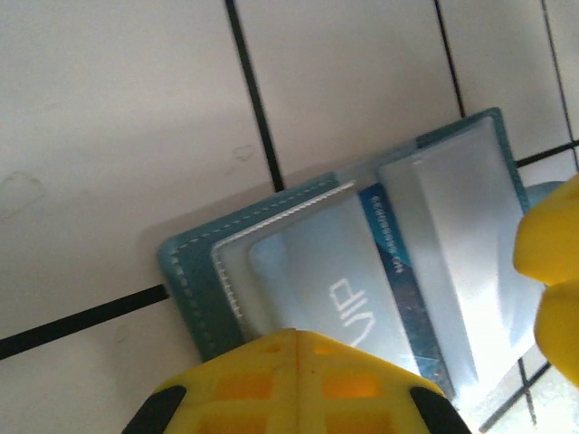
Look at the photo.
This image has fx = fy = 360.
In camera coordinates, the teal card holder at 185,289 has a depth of 8.8 cm.
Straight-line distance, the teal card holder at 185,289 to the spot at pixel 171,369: 2.0 cm.
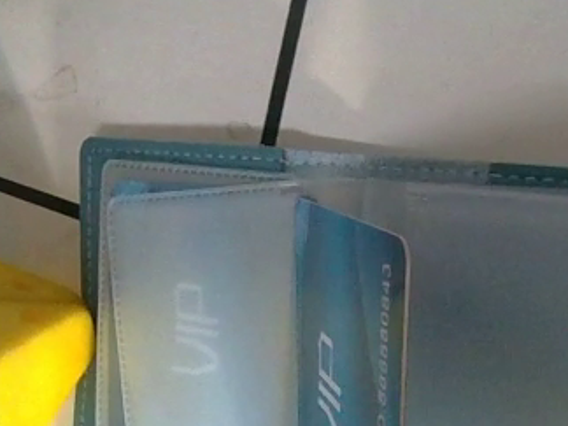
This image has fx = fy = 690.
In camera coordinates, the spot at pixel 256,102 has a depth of 15.6 cm.
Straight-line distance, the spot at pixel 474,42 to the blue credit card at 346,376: 6.7 cm.
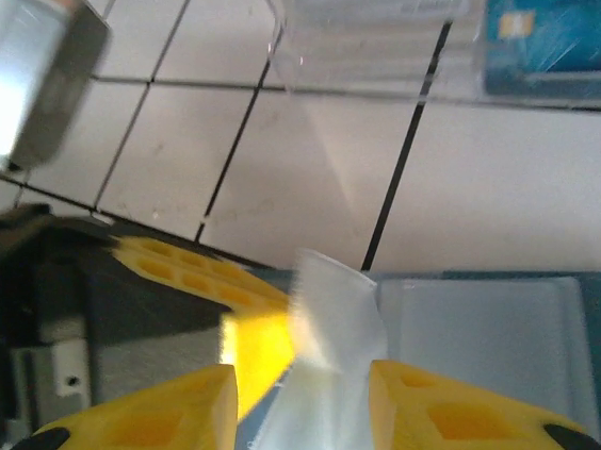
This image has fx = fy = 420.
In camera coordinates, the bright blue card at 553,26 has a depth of 15.3 cm.
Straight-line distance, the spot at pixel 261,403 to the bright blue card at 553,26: 18.7 cm.
